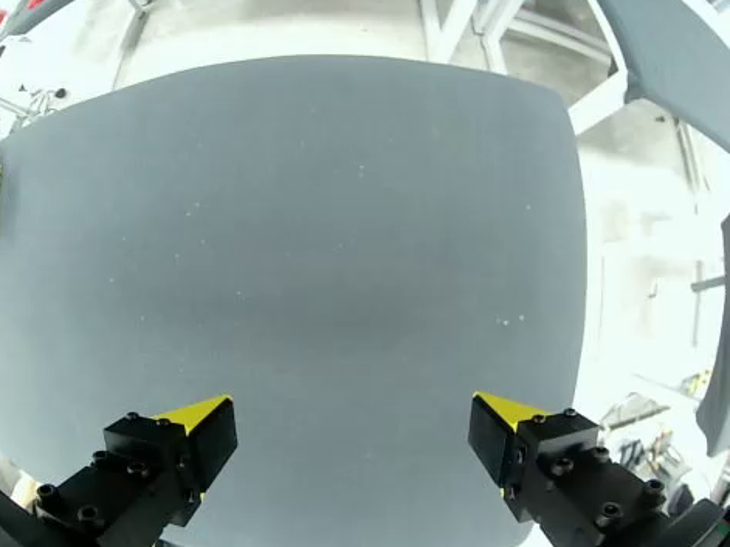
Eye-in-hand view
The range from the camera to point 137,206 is 32.0 centimetres.
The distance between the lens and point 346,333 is 32.8 centimetres.
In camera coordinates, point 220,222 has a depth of 32.4 centimetres.
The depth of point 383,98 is 33.4 centimetres.
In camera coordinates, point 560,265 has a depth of 34.0 centimetres.
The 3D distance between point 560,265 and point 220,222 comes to 38.7 centimetres.
